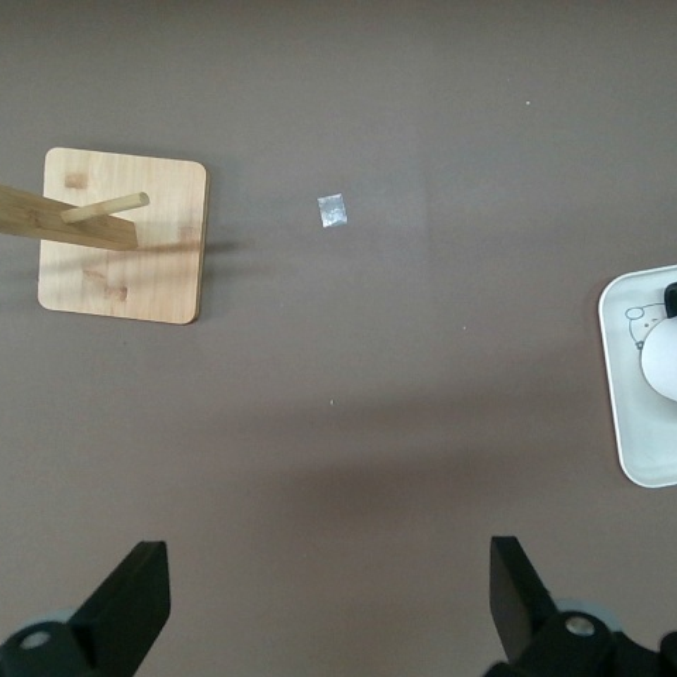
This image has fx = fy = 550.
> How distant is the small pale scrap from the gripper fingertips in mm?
418 mm
